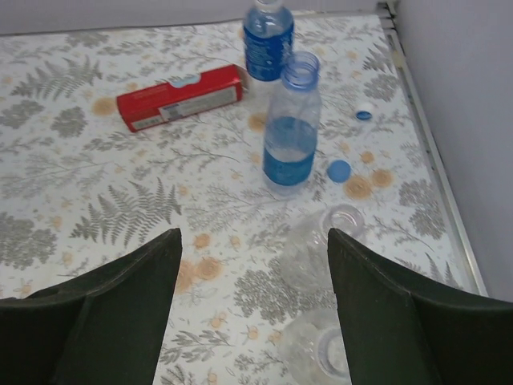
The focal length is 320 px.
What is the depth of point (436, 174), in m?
0.478
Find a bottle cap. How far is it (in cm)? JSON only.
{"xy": [339, 170], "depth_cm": 45.7}
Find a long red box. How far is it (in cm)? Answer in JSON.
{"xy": [166, 102], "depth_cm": 46.3}
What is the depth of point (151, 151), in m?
0.485
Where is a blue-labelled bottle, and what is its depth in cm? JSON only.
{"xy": [296, 103], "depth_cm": 28.1}
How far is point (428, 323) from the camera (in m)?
0.061
